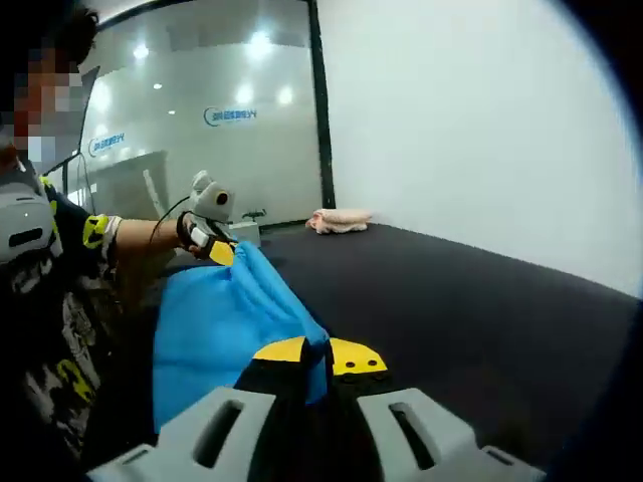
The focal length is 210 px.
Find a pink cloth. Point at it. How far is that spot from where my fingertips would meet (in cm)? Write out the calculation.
Where the fingertips would meet: at (337, 327), depth ≈ 12.8 cm
Pink cloth: at (340, 220), depth ≈ 63.3 cm
Ahead = object depth - fingertip depth = 63.3 - 12.8 = 50.5 cm
Right of the fingertips ≈ 4.8 cm
Down from the fingertips ≈ -11.6 cm
Straight-line distance = sqrt(ahead^2 + right^2 + down^2) = sqrt(50.5^2 + 4.8^2 + (-11.6)^2) = 52.0 cm
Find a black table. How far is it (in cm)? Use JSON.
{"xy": [482, 311], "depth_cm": 18.8}
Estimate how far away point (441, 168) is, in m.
0.45
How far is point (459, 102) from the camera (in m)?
0.34
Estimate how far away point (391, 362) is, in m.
0.15
